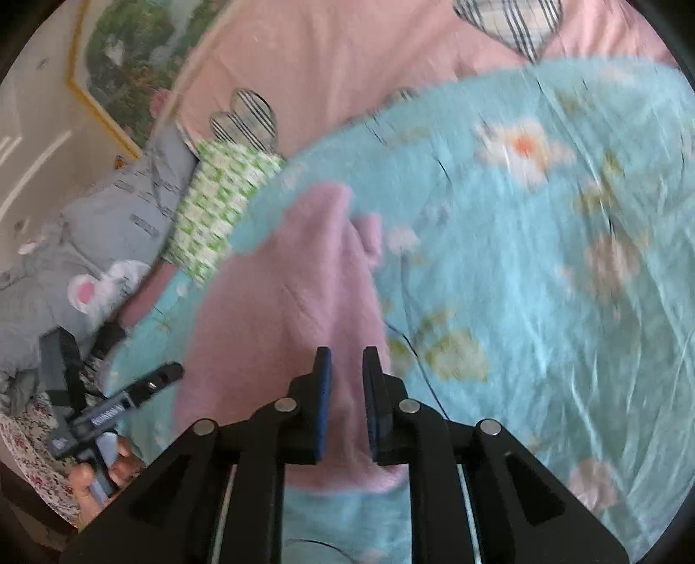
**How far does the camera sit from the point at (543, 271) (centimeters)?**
14.5

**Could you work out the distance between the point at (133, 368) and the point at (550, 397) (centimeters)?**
66.3

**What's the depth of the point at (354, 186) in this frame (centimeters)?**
31.5

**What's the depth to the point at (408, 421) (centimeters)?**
7.1

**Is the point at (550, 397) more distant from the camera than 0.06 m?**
Yes.

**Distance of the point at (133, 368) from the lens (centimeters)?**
42.3

